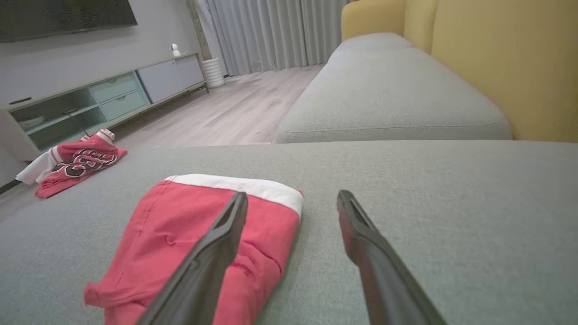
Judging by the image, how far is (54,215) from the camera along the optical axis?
0.350m

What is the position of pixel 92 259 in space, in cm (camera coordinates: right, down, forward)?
(-22.7, 9.1, 24.8)

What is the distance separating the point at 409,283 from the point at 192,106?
9.102ft

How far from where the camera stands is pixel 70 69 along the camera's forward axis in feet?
5.802

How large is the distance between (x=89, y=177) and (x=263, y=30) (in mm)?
3628

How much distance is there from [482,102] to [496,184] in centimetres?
38.3

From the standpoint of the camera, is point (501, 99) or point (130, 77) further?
point (130, 77)

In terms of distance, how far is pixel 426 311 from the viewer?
53 millimetres

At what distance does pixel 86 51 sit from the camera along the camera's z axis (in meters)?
1.870

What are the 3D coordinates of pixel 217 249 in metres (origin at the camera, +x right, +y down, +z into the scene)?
(-0.024, 0.023, 0.074)

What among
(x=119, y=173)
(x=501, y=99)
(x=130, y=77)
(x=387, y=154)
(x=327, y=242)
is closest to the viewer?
(x=327, y=242)

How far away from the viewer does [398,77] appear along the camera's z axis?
0.682 m

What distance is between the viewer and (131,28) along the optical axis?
2.202m

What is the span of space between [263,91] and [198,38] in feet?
4.738

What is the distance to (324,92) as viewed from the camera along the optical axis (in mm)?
699

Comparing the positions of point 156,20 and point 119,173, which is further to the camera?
point 156,20

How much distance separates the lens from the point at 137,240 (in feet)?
0.654

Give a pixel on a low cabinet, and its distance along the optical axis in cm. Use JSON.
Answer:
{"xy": [90, 94], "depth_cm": 165.1}
